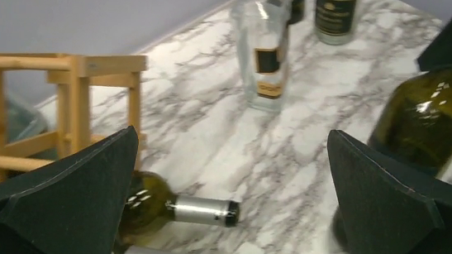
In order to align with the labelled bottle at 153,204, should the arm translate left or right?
Left

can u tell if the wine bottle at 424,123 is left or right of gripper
Right

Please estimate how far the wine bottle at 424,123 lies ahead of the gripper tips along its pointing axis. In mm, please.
Around 78 millimetres

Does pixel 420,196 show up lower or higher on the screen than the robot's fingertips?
Lower

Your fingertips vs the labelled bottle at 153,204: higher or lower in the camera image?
Higher

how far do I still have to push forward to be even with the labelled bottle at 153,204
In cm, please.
Around 5.5 centimetres

